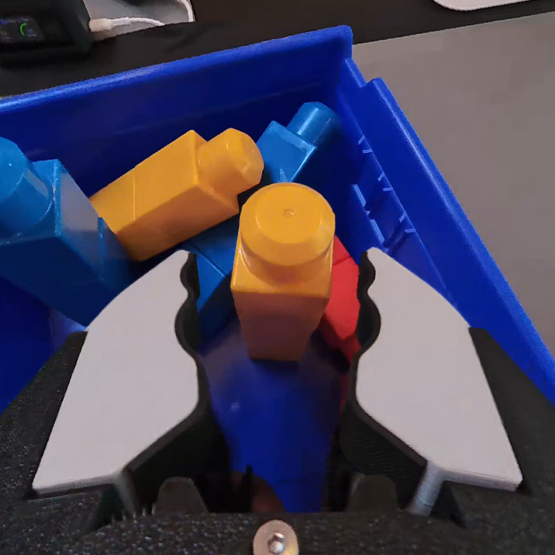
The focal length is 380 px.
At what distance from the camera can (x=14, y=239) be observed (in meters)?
0.123

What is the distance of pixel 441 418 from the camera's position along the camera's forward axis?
0.070 metres

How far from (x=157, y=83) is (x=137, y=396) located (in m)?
0.151

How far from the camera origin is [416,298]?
101 mm

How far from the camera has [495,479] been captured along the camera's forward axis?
0.061 m

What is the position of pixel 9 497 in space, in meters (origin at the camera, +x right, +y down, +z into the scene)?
(-0.041, 0.034, 0.059)

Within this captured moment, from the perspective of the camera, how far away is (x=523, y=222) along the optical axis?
0.265 meters

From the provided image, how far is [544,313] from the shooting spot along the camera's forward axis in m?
0.240

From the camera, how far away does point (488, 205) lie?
26.9 centimetres

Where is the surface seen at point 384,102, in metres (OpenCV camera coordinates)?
(0.047, -0.077, 0.169)

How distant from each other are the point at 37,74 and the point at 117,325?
0.309 metres

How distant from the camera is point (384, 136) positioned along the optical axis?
0.176m

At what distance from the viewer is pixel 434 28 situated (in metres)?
0.335

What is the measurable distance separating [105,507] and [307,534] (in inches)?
1.23

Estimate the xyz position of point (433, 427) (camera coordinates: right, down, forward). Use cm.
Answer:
(2.8, 2.7, 6.8)
